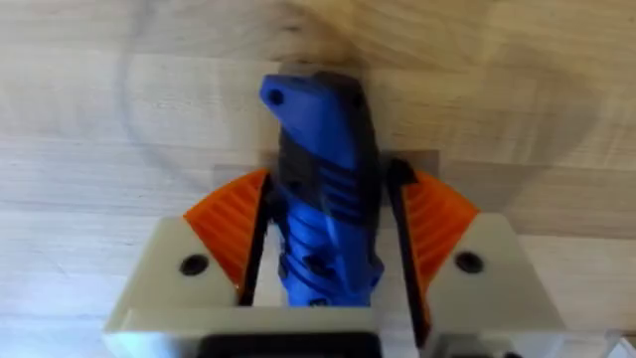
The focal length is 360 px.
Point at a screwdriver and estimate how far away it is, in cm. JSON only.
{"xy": [323, 189], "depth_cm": 17.9}
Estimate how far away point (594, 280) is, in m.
0.247
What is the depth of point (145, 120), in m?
0.190
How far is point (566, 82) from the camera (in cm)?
18.4
